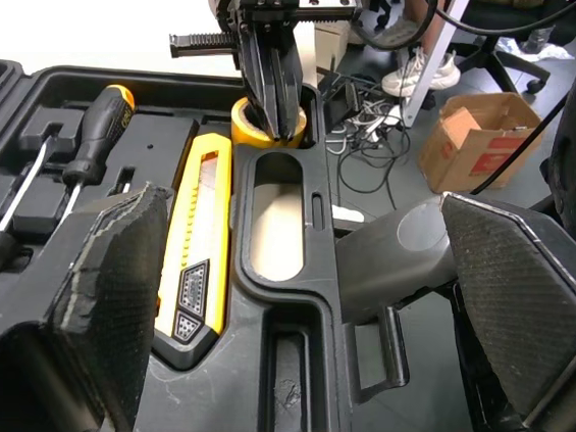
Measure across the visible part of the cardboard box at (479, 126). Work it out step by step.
Actual size ≈ 37.9 cm
Edges: (427, 180), (513, 93)
Size in the image = √((513 − 427)² + (180 − 93)²) = 122 px
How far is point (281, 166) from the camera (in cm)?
22.8
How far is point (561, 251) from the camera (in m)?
0.066
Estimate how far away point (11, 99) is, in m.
0.236
